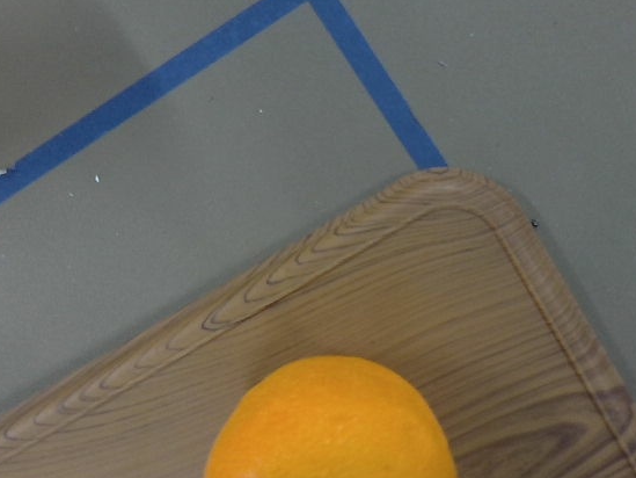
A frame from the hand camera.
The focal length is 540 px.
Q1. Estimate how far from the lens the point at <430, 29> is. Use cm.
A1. Along the camera's viewing axis, the point at <430, 29> is 19.7 cm out.

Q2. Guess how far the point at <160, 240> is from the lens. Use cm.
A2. The camera is separated from the point at <160, 240> by 20.3 cm.

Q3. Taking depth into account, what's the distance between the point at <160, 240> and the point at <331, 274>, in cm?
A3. As the crow flies, the point at <160, 240> to the point at <331, 274> is 6.6 cm.

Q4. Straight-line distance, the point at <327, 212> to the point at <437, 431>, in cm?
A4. The actual distance between the point at <327, 212> and the point at <437, 431> is close to 8.5 cm.

